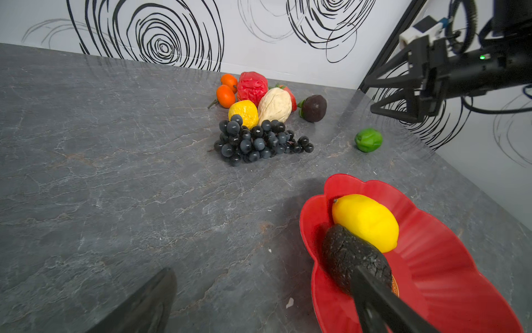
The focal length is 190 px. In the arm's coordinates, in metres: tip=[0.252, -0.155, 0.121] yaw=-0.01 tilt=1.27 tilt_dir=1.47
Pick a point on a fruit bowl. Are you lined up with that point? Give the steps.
Fruit bowl: pixel (444, 288)
Where the gripper would land, going straight down: (229, 317)
Offset right in the picture ≈ 0.271 m
Offset up in the picture ≈ 0.036 m
Picture right, in the arm's axes = (cos(yaw), sin(yaw)) = (cos(-0.01), sin(-0.01)) = (1.000, -0.010)
Picture up, in the arm's axes = (-sin(yaw), cos(yaw)) = (0.010, 1.000)
Move = offset right × picture right + offset up × picture up = 0.271 × (1.000, -0.010) + 0.036 × (0.010, 1.000) = (0.271, 0.033) m
Target = tip + move = (0.252, -0.155) + (0.271, 0.033) = (0.523, -0.122) m
Length of the move = √(0.271² + 0.033²) = 0.273 m
Lined up (within 0.02 m)? 0.273 ≥ 0.02, so no
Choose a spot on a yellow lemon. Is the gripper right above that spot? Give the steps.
Yellow lemon: pixel (359, 213)
Where the gripper would land, going straight down: (229, 317)
Offset right in the picture ≈ 0.138 m
Offset up in the picture ≈ 0.093 m
Picture right, in the arm's axes = (cos(yaw), sin(yaw)) = (cos(-0.01), sin(-0.01)) = (1.000, -0.010)
Picture up, in the arm's axes = (-sin(yaw), cos(yaw)) = (0.010, 1.000)
Move = offset right × picture right + offset up × picture up = 0.138 × (1.000, -0.010) + 0.093 × (0.010, 1.000) = (0.139, 0.092) m
Target = tip + move = (0.252, -0.155) + (0.139, 0.092) = (0.391, -0.063) m
Length of the move = √(0.139² + 0.092²) = 0.167 m
Lined up (within 0.02 m)? 0.167 ≥ 0.02, so no
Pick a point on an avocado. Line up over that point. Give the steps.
Avocado: pixel (348, 252)
Where the gripper would land, going straight down: (229, 317)
Offset right in the picture ≈ 0.112 m
Offset up in the picture ≈ 0.049 m
Picture right, in the arm's axes = (cos(yaw), sin(yaw)) = (cos(-0.01), sin(-0.01)) = (1.000, -0.010)
Picture up, in the arm's axes = (-sin(yaw), cos(yaw)) = (0.010, 1.000)
Move = offset right × picture right + offset up × picture up = 0.112 × (1.000, -0.010) + 0.049 × (0.010, 1.000) = (0.112, 0.048) m
Target = tip + move = (0.252, -0.155) + (0.112, 0.048) = (0.364, -0.107) m
Length of the move = √(0.112² + 0.048²) = 0.122 m
Lined up to begin with (within 0.02 m)? 0.122 ≥ 0.02, so no
